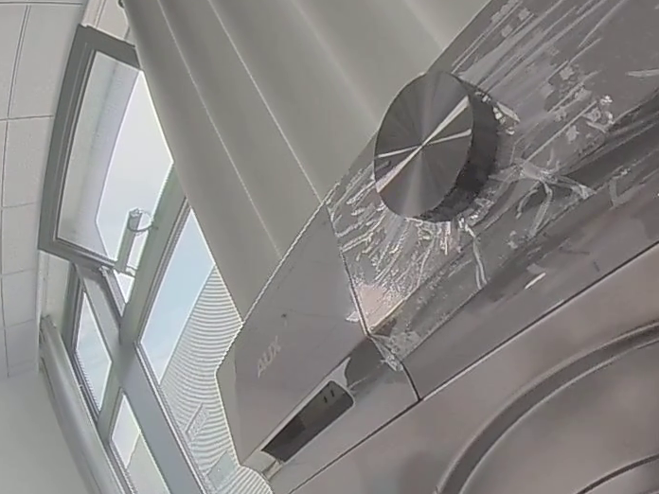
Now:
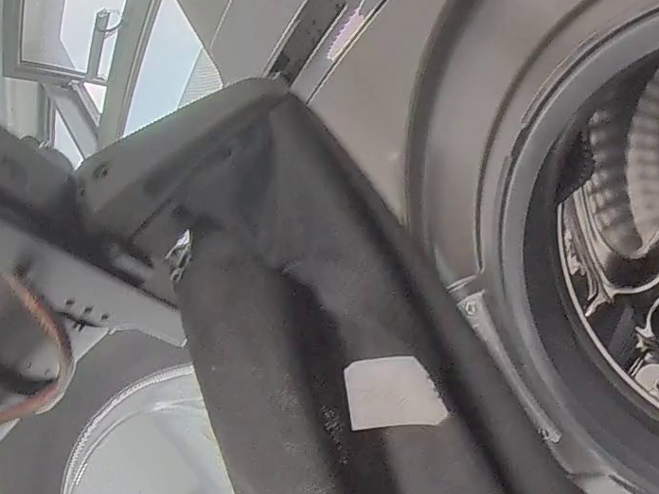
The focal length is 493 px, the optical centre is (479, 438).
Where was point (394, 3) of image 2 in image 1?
[411, 419]
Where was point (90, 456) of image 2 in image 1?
out of view
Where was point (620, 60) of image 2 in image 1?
out of view
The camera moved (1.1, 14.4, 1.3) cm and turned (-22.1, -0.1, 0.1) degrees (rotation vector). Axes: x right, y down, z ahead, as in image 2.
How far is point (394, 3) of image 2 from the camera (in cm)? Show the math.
Match in image 1: (411, 419)
Lens distortion: too large to triangulate
Depth by eye ~ 22.3 cm
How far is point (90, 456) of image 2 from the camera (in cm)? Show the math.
Match in image 1: out of view, so can't triangulate
Depth by eye ~ 30.9 cm
